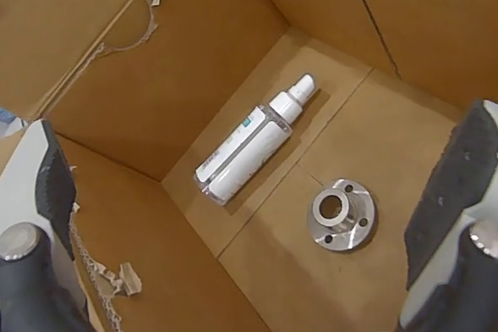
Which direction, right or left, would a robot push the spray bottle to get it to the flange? Right
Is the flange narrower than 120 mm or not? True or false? True
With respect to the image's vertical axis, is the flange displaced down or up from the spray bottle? Down
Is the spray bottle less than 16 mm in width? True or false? False
